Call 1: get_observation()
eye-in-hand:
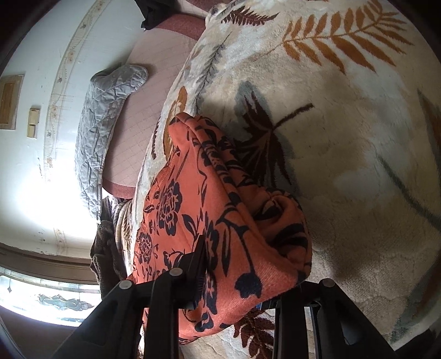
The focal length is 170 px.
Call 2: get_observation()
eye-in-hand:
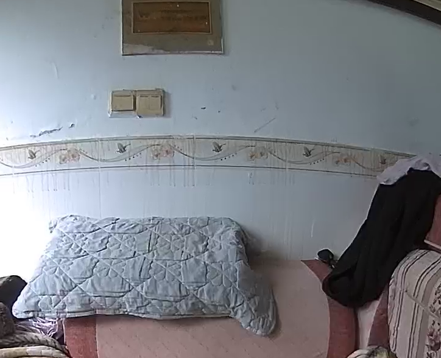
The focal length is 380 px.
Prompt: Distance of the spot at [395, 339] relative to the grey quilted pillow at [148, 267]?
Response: 0.712 m

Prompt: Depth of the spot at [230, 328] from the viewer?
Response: 0.904 m

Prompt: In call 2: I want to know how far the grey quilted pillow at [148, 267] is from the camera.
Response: 0.891 m

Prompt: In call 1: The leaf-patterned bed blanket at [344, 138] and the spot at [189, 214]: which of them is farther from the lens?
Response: the spot at [189, 214]

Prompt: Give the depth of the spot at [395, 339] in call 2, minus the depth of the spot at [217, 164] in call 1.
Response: 0.776 m

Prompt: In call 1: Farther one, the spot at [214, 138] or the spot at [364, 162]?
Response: the spot at [214, 138]

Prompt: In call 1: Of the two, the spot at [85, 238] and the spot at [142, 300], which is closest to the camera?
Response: the spot at [142, 300]

